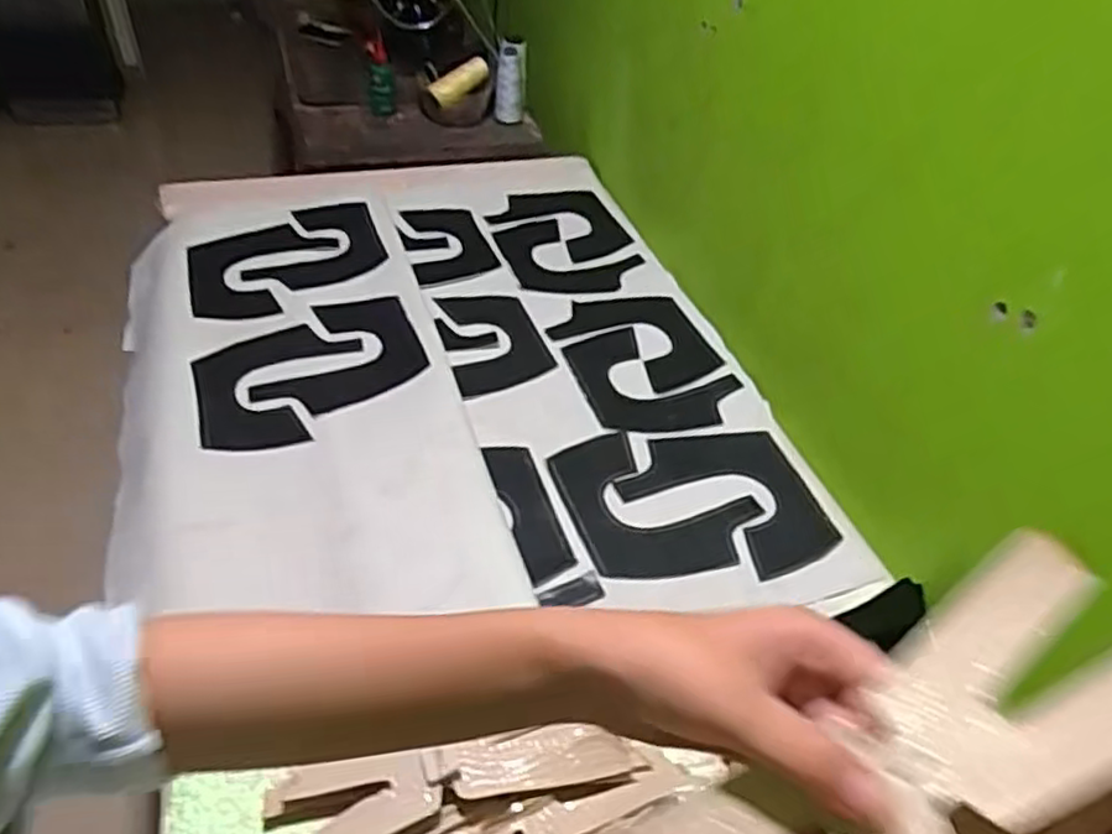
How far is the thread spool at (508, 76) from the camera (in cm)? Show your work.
Edges: (512, 40), (508, 126)
Actual span ≈ 14.2 cm
Span in the image = sqrt((512 - 508)^2 + (126 - 40)^2) = 86 px
Focal length ≈ 810 px
Depth = focal length * actual span / span in the image = 810 * 14.2 / 86 = 133.7 cm
